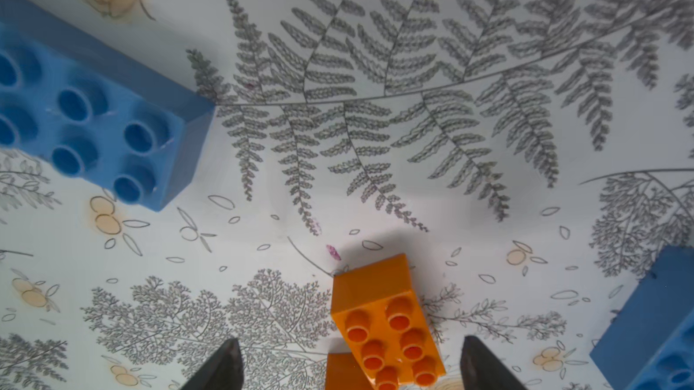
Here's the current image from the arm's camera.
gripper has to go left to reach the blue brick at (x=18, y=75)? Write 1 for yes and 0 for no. 1
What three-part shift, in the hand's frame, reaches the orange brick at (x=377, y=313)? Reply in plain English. Roughly 10 mm to the right, 0 mm up and 15 mm forward.
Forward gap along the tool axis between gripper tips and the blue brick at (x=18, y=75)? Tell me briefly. I'd say 9 mm.
